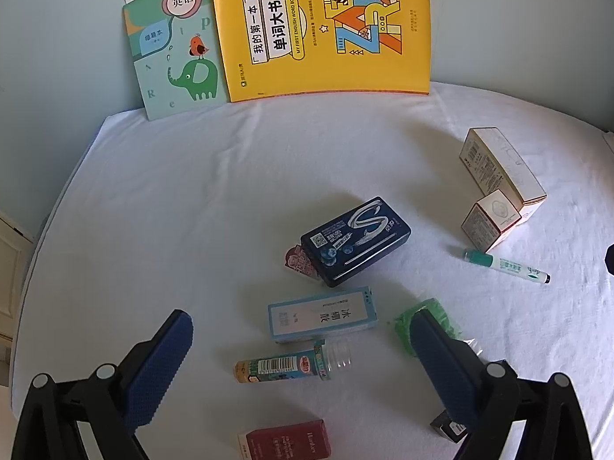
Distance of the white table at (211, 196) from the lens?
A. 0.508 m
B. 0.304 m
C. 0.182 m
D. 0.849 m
B
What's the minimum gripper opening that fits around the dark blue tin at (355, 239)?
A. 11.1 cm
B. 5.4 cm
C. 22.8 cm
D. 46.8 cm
B
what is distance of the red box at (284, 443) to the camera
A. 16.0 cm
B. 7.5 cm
A
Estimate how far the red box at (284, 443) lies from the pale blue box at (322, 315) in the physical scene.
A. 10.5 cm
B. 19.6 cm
A
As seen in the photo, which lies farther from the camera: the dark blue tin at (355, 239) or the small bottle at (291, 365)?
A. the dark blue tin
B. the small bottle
A
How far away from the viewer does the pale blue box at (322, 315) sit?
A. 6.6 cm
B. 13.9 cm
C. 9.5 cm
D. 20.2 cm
D
